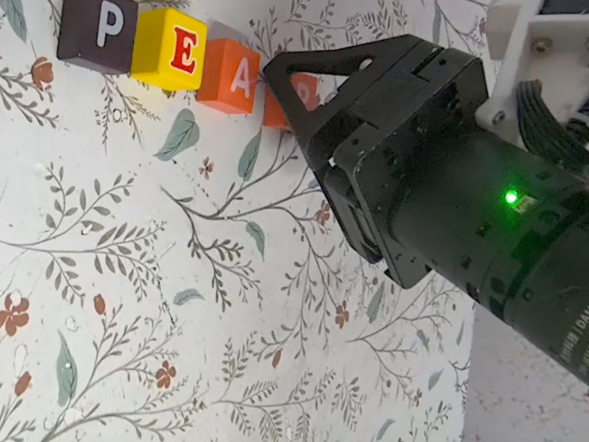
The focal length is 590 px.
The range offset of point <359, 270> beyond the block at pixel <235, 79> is 0.187 m.
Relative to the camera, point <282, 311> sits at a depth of 0.411 m.
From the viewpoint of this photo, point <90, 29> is 0.226 m away.
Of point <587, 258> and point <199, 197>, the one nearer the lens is point <587, 258>.
